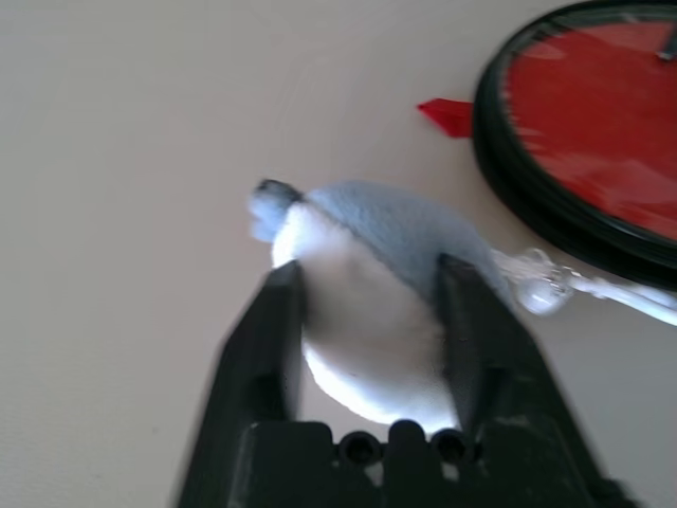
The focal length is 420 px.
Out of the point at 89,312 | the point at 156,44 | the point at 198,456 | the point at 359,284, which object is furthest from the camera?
the point at 156,44

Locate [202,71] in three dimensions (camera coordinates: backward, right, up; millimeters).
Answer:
(-270, -89, 120)

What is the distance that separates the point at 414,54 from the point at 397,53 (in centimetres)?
1.1

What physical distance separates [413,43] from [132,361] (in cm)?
24.9

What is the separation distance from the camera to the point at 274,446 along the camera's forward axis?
0.062 meters

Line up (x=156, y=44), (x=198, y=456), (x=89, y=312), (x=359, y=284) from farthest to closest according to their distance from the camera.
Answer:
(x=156, y=44)
(x=89, y=312)
(x=359, y=284)
(x=198, y=456)

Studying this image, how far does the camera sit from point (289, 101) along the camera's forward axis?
252 millimetres

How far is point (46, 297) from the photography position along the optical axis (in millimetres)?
190

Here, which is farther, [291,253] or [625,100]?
[625,100]

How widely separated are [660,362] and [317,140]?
188mm

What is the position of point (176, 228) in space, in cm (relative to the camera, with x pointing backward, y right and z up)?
(-20.7, -8.1, 1.3)

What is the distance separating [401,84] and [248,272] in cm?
15.2

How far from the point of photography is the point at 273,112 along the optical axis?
0.247 m

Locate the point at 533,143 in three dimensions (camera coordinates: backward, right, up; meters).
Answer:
(-0.208, 0.097, 0.056)

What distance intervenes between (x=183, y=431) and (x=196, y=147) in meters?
0.151

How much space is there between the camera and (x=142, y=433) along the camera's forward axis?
0.158m

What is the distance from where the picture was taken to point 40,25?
0.305 m

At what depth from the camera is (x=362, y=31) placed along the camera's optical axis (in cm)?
28.3

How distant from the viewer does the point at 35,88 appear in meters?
0.269

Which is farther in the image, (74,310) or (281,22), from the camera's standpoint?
(281,22)

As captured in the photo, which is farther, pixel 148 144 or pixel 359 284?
pixel 148 144

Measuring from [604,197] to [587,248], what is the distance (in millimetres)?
29

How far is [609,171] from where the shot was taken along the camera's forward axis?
19.9 centimetres
